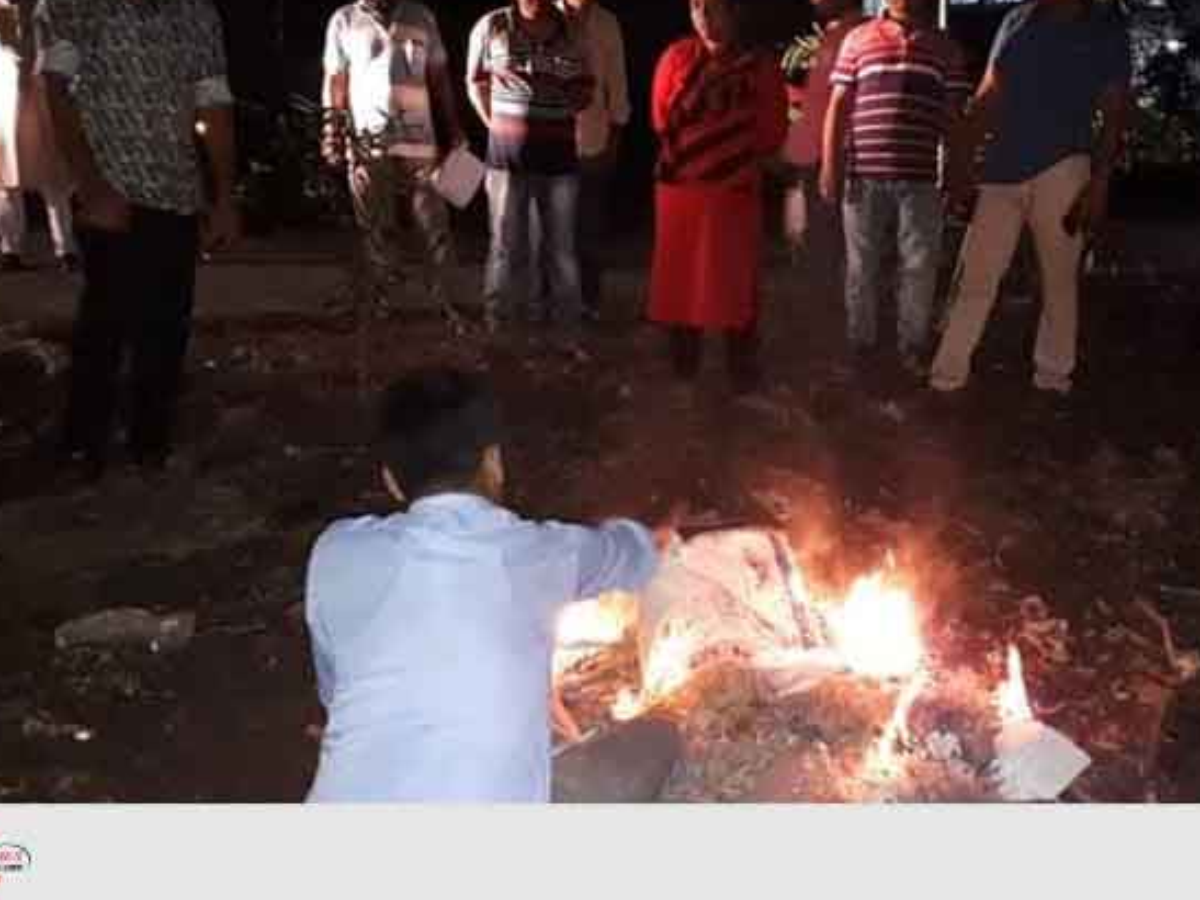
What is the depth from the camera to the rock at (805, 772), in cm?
348.6
